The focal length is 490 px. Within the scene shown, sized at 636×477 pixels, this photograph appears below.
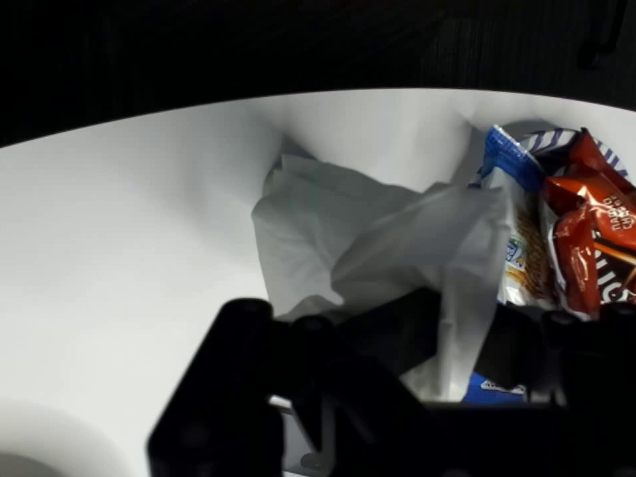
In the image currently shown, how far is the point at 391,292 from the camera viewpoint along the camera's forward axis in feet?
0.495

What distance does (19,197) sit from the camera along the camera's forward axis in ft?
0.970

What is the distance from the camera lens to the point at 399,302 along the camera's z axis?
14.2 centimetres

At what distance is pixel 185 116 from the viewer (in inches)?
12.09

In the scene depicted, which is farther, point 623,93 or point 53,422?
point 623,93

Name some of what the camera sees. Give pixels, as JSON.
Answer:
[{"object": "napkin", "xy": [363, 245]}]

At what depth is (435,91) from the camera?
33.9 cm

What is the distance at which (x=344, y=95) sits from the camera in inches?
12.86

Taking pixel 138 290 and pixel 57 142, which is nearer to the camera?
pixel 57 142

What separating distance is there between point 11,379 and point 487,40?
120.5 cm

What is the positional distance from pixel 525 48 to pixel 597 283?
3.704ft

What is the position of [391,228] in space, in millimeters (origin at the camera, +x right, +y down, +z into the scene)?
(24, -3, 158)

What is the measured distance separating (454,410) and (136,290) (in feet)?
0.911

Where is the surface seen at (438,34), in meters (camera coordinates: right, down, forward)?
(0.287, -0.486, 1.149)

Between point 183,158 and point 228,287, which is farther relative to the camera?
point 228,287

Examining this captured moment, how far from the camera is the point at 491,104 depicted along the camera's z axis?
0.352m

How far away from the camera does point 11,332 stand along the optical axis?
0.314 m

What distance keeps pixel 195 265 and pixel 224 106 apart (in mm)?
107
